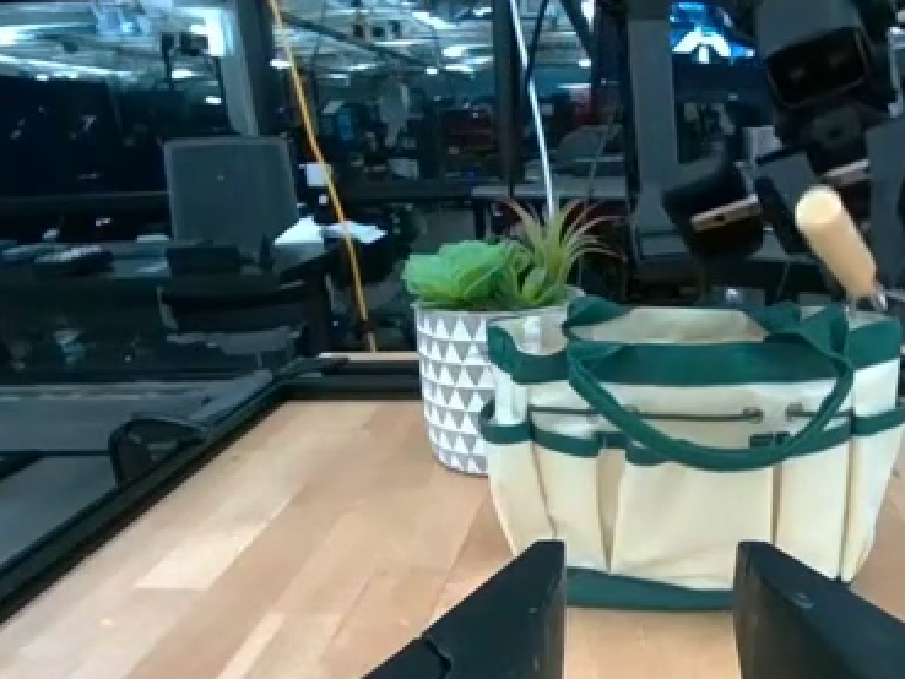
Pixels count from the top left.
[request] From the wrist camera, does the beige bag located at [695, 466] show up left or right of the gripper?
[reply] right
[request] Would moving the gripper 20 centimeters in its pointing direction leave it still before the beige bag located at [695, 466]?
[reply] yes
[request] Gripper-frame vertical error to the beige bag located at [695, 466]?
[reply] 8.5 centimeters down
